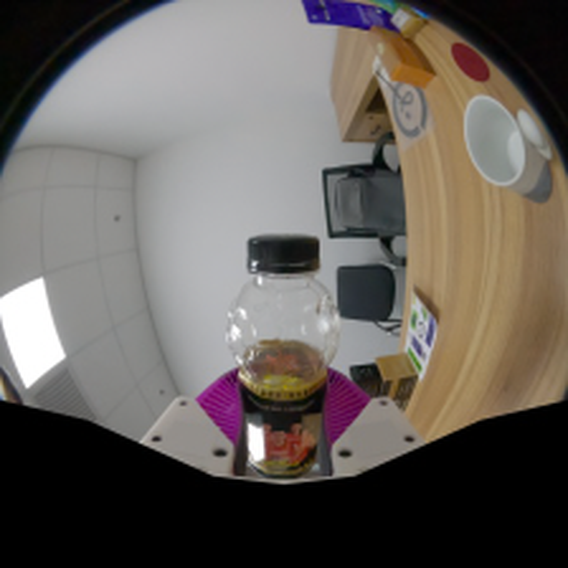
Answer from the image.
In terms of distance from the camera, by what margin does the black office chair at <361, 204> exceed the wooden table at <470, 242> (millimetres)? -> I'd say 775 millimeters.
Checking: how far is the black screw cap at <282, 254> from my camera right now (millimetres)? -> Around 96 millimeters.
Need the camera-distance difference: the pale tiled floor at <102, 229> minus the surface at <346, 133>. (in millimetres) -> 384 millimeters.
Tell me which of the surface at <155, 254> and the surface at <422, 145> is more distant from the lens. -> I think the surface at <155, 254>.
depth check: the surface at <150, 295> beyond the surface at <414, 285>? -> Yes.
I need to know if the surface at <333, 366> is closer than 5000 millimeters to the camera. -> Yes.
Estimate the distance from the camera to the surface at <186, 297>. (in millimetres) -> It's 1869 millimeters away.
